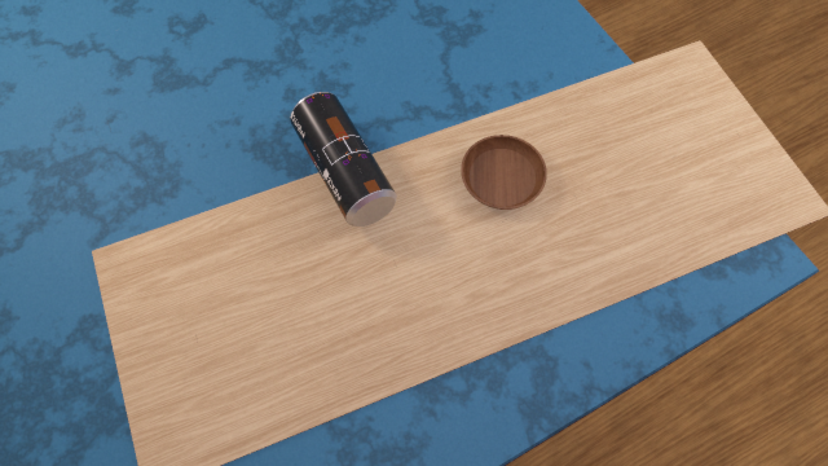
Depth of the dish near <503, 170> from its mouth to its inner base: 1 centimeter
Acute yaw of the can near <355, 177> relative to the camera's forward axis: 29 degrees
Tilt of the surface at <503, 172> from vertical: 90 degrees
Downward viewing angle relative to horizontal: 65 degrees
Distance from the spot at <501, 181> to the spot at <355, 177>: 15 centimeters
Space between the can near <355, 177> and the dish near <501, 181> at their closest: 7 centimeters
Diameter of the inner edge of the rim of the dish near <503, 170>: 8 centimeters
